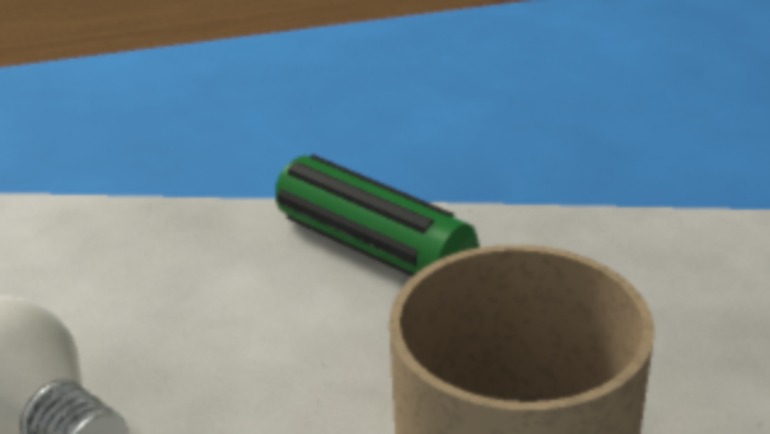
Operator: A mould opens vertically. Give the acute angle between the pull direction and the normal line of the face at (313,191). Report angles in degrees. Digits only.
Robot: 52
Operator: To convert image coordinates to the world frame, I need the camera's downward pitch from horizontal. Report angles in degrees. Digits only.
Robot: 33
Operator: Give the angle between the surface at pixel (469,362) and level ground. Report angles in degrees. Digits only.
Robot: 89
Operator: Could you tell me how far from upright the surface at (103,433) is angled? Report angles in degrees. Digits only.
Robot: 0
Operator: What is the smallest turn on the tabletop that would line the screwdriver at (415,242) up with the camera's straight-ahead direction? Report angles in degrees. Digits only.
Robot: 49
